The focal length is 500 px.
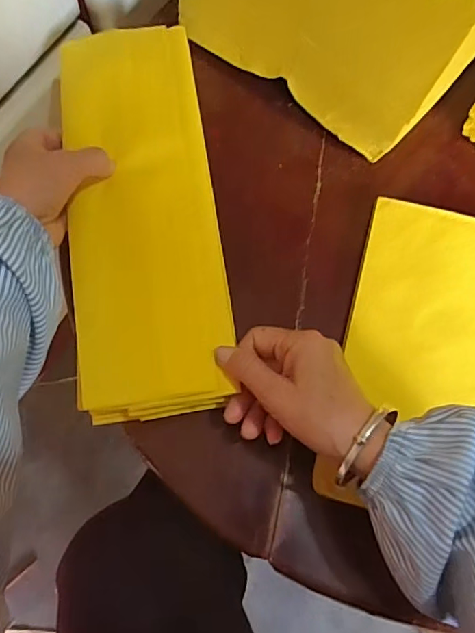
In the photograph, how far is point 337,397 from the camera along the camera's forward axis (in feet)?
1.066

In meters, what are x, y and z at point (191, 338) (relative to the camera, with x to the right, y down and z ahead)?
(-0.034, 0.017, 0.377)

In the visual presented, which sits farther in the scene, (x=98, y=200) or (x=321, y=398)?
(x=98, y=200)

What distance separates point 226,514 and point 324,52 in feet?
1.298

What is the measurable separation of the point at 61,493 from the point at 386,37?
0.829 meters

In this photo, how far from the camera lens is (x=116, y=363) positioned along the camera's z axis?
366 mm

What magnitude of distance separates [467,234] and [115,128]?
32.3cm

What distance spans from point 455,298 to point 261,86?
0.945 ft

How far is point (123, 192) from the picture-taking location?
1.377 ft

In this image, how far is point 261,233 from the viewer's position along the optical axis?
46.5 centimetres

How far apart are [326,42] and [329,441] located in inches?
13.10

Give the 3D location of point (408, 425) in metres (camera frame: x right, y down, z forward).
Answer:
(0.106, 0.068, 0.312)

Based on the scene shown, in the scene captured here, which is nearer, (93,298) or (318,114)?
(93,298)

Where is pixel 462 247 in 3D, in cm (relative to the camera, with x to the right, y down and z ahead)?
(19.7, -6.0, 44.2)

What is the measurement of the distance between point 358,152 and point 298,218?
0.317 feet

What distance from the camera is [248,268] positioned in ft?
1.478

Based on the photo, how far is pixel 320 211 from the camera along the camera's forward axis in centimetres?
47.6

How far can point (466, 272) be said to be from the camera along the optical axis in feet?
1.432

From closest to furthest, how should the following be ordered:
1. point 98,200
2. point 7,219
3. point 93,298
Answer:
point 7,219 → point 93,298 → point 98,200

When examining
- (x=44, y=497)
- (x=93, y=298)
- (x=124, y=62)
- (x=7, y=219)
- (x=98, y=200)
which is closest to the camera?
(x=7, y=219)

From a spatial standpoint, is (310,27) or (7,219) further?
(310,27)

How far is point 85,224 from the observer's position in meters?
0.404

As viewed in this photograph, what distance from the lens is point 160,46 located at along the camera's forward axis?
0.465 meters
